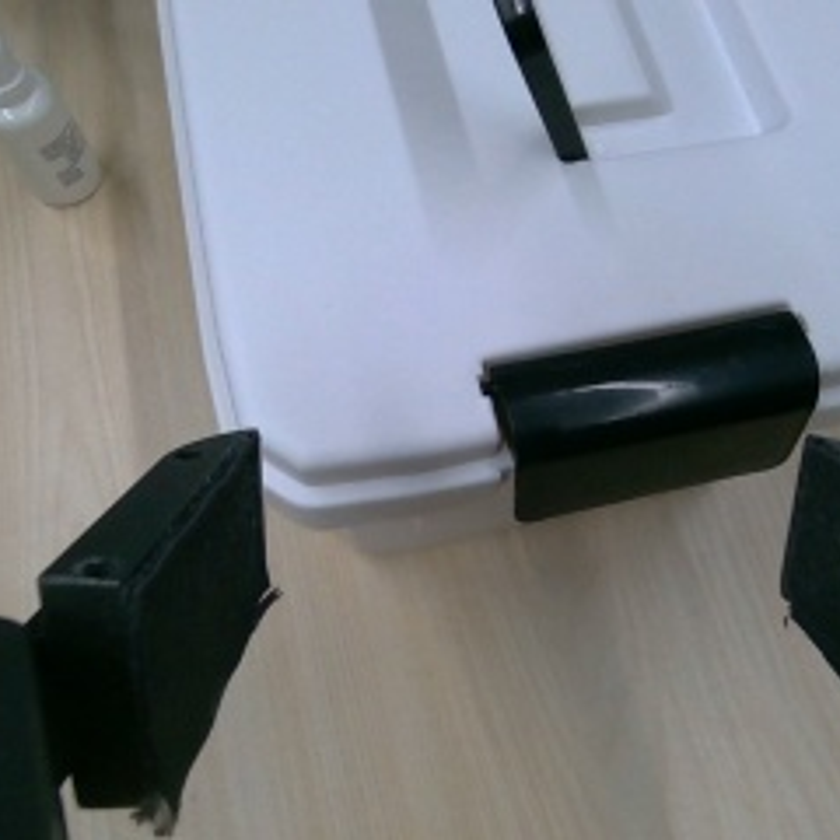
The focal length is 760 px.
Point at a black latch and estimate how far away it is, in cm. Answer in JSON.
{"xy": [649, 414], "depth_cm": 15.4}
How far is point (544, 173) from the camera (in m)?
0.172
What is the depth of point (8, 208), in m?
0.329
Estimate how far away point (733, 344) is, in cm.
15.9
